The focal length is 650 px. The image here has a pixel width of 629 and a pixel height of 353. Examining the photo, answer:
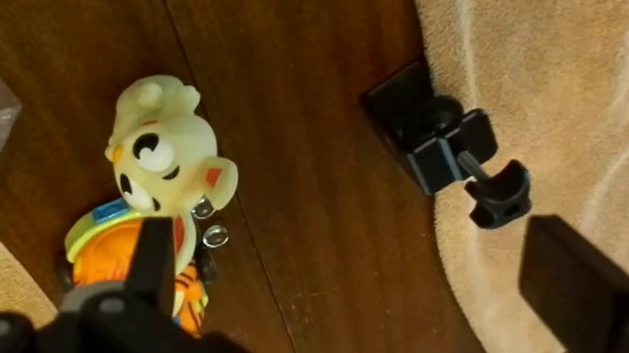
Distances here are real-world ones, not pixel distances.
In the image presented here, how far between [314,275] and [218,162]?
0.904 feet

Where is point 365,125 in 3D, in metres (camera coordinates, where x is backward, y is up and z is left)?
(-0.471, 0.037, -0.035)

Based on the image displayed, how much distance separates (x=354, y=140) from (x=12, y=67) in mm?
240

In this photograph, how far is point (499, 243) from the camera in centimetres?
62.9

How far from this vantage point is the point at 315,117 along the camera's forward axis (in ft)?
1.467

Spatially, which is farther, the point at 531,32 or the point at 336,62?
the point at 531,32

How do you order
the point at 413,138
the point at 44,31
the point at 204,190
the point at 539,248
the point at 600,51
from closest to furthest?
the point at 539,248 → the point at 204,190 → the point at 44,31 → the point at 413,138 → the point at 600,51

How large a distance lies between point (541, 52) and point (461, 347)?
1.227 ft

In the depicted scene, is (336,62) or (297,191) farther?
(297,191)

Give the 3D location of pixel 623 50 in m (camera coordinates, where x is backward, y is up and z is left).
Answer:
(-0.521, 0.096, -0.229)

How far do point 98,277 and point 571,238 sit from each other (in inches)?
11.90

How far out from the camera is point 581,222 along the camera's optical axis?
0.661m

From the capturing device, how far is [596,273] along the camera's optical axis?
137mm

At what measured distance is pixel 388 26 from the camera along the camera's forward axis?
42.5 centimetres

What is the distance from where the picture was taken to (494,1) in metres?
0.442

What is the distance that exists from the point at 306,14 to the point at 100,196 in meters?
0.175

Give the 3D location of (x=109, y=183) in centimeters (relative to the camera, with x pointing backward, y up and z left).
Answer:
(-40.8, -0.5, 13.2)

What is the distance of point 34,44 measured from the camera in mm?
330

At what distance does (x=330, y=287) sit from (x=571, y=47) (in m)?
0.270

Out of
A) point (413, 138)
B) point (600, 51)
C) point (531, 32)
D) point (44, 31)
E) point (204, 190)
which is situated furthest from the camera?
point (600, 51)

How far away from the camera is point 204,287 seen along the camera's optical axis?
510 mm

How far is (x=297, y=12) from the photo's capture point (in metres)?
0.389

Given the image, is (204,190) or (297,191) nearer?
(204,190)
